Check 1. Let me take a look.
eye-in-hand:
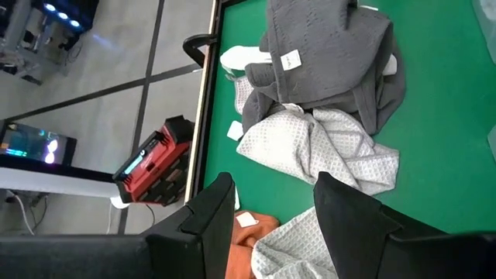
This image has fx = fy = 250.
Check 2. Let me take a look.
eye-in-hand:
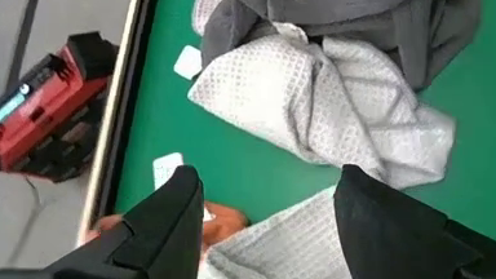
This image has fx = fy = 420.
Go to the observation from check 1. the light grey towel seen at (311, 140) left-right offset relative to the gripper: 8.5cm to the right
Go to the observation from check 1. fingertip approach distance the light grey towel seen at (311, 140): 27.9cm
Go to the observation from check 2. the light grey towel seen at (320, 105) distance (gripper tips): 29.0cm
